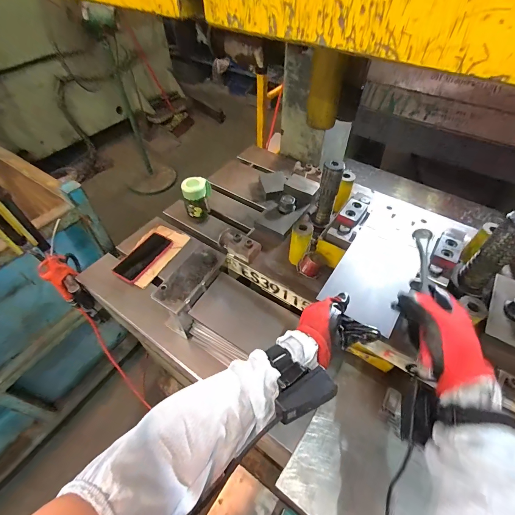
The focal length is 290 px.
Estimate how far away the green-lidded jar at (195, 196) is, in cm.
84.9
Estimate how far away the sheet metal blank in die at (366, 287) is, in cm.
49.5
